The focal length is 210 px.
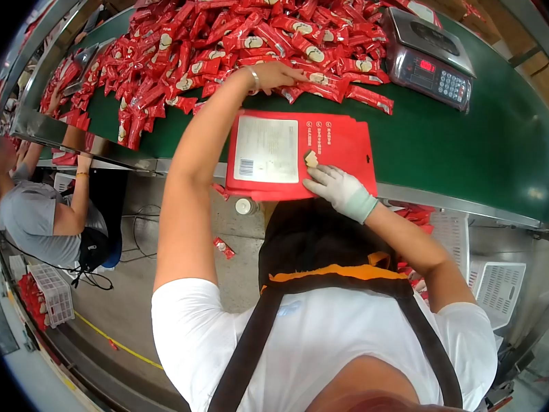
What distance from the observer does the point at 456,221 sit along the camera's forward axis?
72.4 centimetres

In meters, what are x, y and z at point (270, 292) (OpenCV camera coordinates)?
(-0.007, 0.115, 0.266)

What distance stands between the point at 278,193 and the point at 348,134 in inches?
9.06

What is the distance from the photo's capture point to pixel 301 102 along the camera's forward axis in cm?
49.2

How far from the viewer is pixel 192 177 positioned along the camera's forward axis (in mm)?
293

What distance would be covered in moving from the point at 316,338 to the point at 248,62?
22.86 inches

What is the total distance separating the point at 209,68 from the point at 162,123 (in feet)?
0.703

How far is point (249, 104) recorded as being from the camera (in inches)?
20.31

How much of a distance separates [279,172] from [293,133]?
107 mm

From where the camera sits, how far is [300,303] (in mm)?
248

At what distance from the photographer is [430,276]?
31.3 cm

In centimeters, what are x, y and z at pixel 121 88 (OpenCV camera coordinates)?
(-58.5, -43.5, 53.8)

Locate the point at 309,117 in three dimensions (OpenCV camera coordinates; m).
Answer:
(0.085, -0.221, 0.490)

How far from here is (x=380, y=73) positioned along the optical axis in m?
0.469

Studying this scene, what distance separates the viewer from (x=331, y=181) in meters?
0.416

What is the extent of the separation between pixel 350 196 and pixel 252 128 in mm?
273

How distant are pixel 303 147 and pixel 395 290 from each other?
14.81 inches

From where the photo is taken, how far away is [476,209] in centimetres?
45.1
